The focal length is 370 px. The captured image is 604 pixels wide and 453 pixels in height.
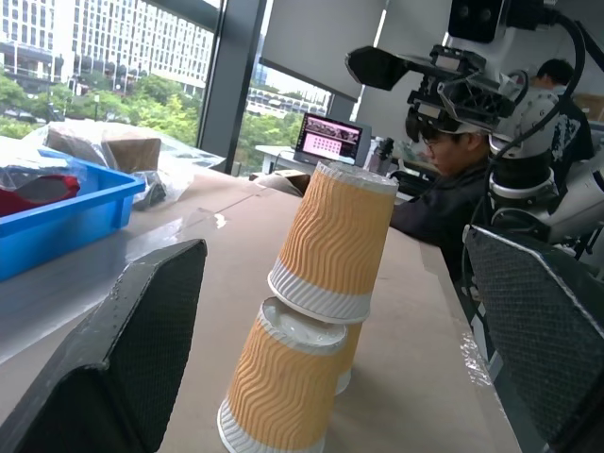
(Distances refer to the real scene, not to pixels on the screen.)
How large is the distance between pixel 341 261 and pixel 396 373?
0.576ft

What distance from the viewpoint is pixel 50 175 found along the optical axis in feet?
1.180

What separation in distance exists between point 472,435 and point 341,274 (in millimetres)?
183

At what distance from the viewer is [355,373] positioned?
315mm

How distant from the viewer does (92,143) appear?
1.679 feet

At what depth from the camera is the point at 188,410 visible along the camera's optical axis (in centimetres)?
23.6

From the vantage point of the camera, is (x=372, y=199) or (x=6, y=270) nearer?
(x=372, y=199)

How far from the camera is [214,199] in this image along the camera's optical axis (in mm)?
664

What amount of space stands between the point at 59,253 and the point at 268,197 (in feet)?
1.460

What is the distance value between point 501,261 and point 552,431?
35 millimetres

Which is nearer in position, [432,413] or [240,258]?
[432,413]

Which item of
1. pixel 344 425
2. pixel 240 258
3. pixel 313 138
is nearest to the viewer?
pixel 344 425

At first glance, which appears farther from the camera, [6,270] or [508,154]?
[508,154]

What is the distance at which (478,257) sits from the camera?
96 millimetres

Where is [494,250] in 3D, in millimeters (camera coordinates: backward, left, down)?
(-89, -46, 5)

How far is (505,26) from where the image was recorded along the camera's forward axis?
0.933ft

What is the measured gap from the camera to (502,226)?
0.452m

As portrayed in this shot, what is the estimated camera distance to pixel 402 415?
0.281 m

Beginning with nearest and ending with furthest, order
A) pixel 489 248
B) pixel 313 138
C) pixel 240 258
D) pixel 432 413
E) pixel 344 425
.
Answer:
pixel 489 248 < pixel 344 425 < pixel 432 413 < pixel 240 258 < pixel 313 138

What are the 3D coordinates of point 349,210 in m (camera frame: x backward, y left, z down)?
(-0.203, -0.025, -0.010)

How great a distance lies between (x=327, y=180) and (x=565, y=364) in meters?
0.154

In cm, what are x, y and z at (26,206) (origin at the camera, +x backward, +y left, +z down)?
(-33.3, 25.1, -2.1)

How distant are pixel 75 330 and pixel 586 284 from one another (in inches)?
3.50
